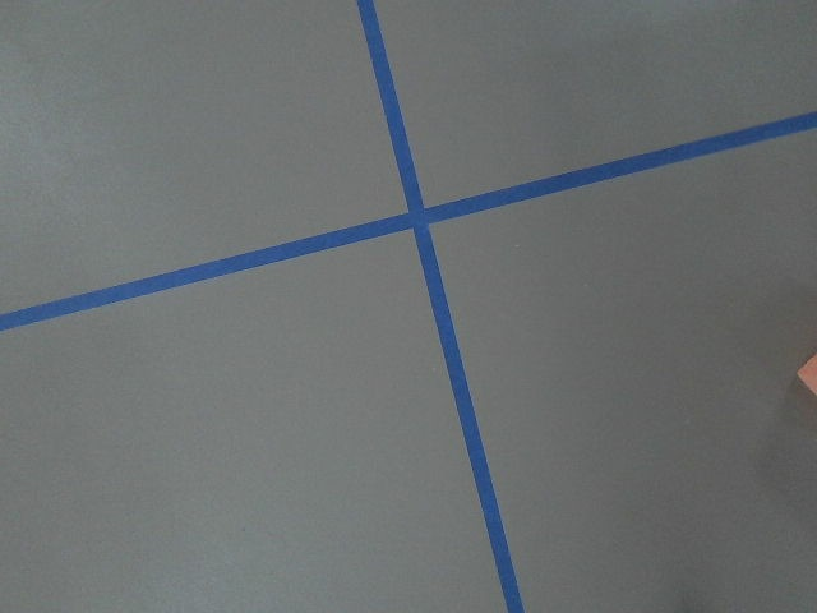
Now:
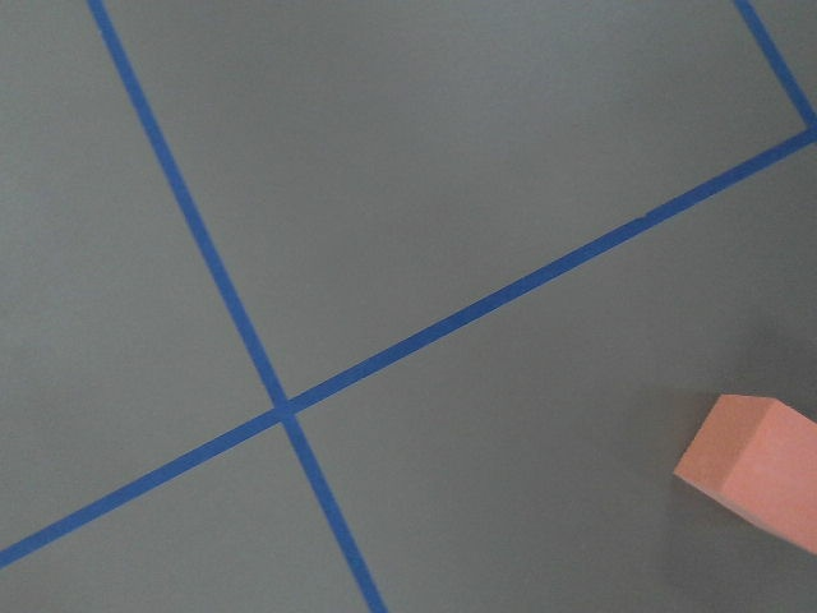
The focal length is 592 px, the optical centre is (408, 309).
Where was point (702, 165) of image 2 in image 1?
out of view
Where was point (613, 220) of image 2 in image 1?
out of view
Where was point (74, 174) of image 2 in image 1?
[319, 16]
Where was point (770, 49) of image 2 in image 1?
out of view
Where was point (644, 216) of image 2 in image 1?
out of view
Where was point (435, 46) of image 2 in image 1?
out of view
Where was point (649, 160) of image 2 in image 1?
out of view
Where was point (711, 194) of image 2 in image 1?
out of view
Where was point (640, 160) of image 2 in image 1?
out of view
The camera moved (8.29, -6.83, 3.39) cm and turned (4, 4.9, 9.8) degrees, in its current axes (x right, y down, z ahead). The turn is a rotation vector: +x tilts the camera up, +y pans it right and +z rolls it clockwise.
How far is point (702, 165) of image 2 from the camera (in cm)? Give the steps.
In image 1: out of view, so can't triangulate
Depth ~ 38.4 cm
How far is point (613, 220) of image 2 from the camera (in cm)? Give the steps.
In image 1: out of view, so can't triangulate
Depth ~ 37.8 cm
